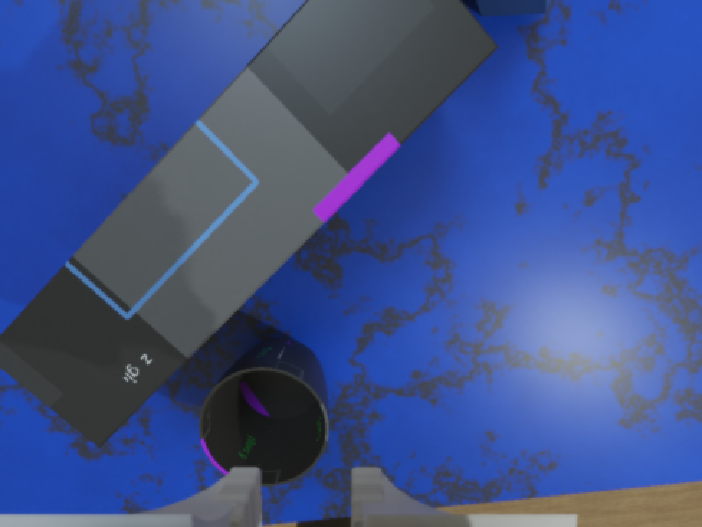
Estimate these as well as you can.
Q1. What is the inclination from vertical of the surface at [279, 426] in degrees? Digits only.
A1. 7

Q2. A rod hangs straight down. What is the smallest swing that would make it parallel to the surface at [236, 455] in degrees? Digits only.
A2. 2

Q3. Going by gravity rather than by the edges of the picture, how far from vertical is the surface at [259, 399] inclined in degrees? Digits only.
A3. 89

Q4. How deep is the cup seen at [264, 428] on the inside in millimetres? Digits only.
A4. 60

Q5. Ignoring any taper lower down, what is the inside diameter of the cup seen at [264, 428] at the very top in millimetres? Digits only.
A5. 53

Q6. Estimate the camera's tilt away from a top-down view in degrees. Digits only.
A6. 8

